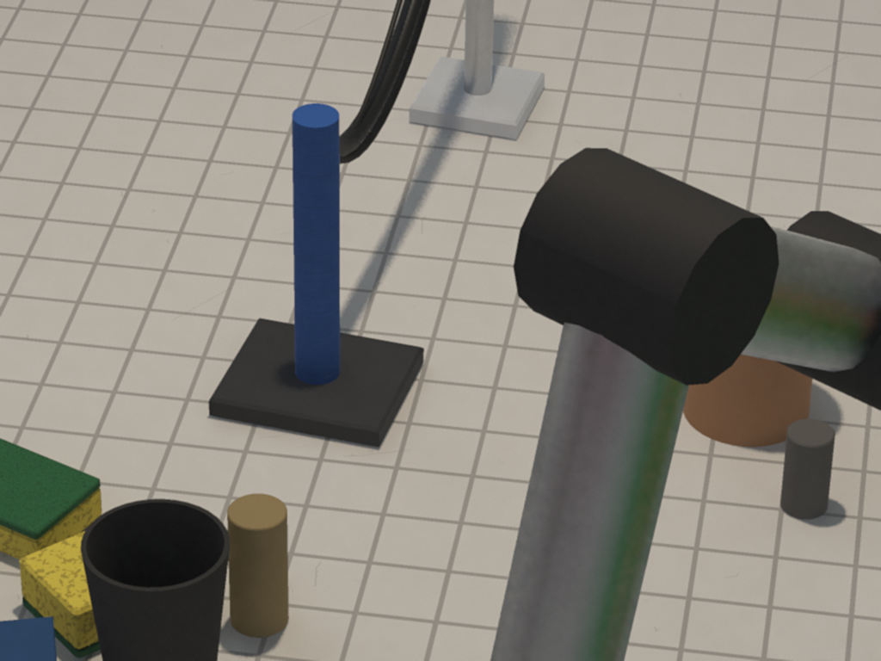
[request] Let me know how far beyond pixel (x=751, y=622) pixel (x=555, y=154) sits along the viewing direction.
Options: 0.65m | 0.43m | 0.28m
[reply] 0.43m
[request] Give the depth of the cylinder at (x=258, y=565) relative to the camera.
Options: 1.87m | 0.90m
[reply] 1.87m
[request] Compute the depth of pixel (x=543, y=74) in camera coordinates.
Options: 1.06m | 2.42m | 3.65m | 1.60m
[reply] 2.42m
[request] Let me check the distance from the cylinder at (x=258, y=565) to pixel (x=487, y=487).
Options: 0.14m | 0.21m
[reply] 0.21m
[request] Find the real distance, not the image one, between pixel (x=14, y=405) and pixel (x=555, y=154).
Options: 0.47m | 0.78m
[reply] 0.47m
